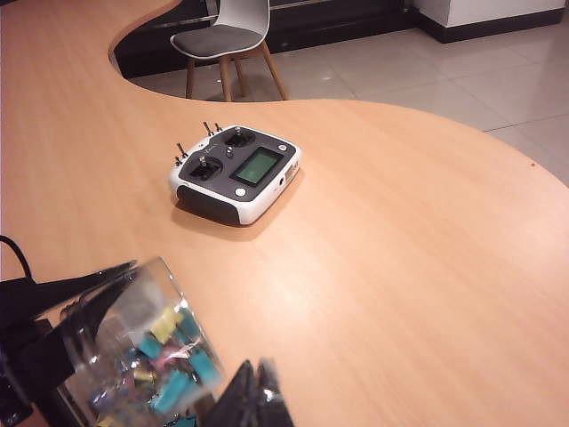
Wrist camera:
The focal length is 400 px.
When point (178,14) and point (84,87) are compared by camera distance, the farther is point (178,14).
The 3D distance between point (178,14) and point (84,87) comes to 93.2 in.
In terms of distance to the camera, between point (44,305) and point (240,319) the larger belongs to point (240,319).
Point (333,77) sits 113.7 in from the camera.
